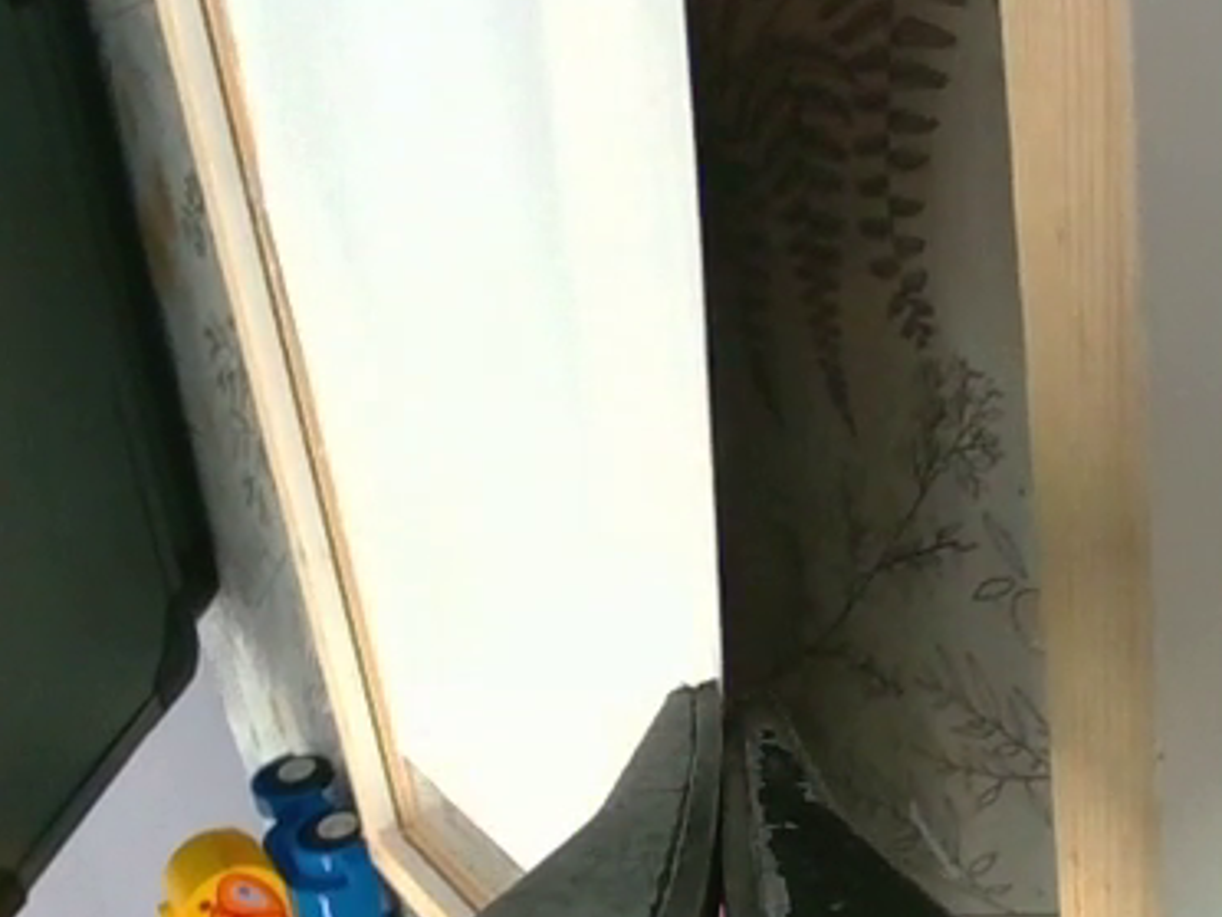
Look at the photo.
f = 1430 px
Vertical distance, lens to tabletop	0.116 metres
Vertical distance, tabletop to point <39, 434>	0.066 metres
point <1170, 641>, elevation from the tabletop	0.018 metres
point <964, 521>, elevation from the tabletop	0.000 metres
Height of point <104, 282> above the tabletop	0.023 metres
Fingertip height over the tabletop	0.050 metres
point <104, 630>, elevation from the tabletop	0.063 metres
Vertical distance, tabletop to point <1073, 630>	0.021 metres
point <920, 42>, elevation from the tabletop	0.000 metres
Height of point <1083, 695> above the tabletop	0.021 metres
